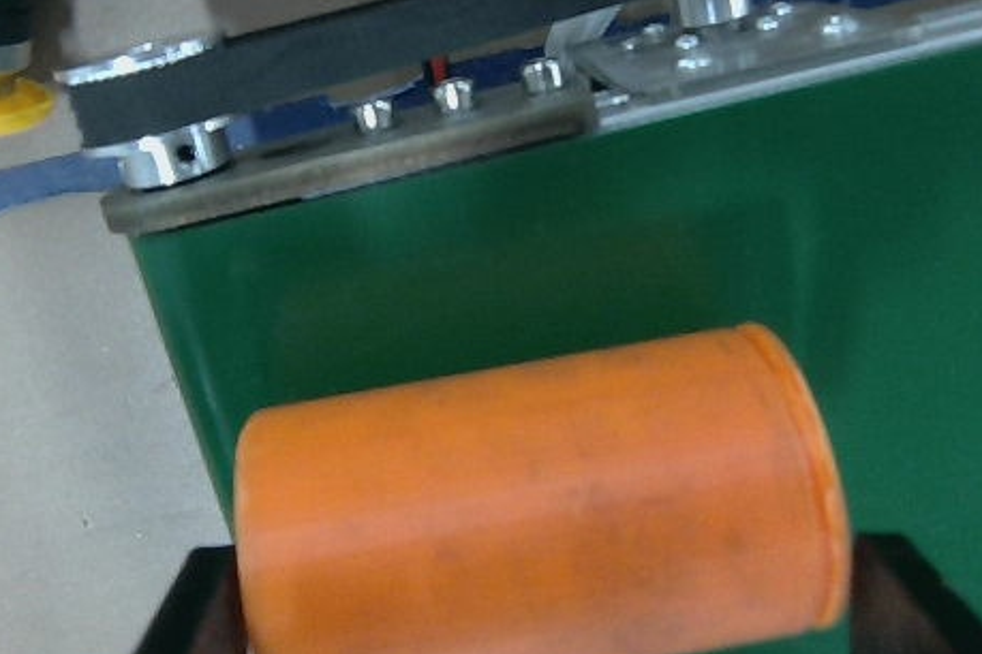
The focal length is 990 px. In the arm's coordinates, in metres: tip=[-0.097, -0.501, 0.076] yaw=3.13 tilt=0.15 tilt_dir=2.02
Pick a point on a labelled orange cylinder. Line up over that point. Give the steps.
Labelled orange cylinder: pixel (538, 522)
Spot straight below the gripper: (538, 562)
Error right in the picture ≈ -0.003 m
Error up in the picture ≈ 0.019 m
Picture right, in the arm's axes = (cos(yaw), sin(yaw)) = (cos(3.13), sin(3.13)) = (-1.000, 0.012)
Picture up, in the arm's axes = (-sin(yaw), cos(yaw)) = (-0.012, -1.000)
Move = error right × picture right + error up × picture up = -0.003 × (-1.000, 0.012) + 0.019 × (-0.012, -1.000) = (0.003, -0.019) m
Goal = tip + move = (-0.097, -0.501) + (0.003, -0.019) = (-0.094, -0.520) m
Length of the move = √(0.003² + (-0.019)²) = 0.019 m
Lined up to begin with (within 0.02 m)? 0.019 < 0.02, so yes
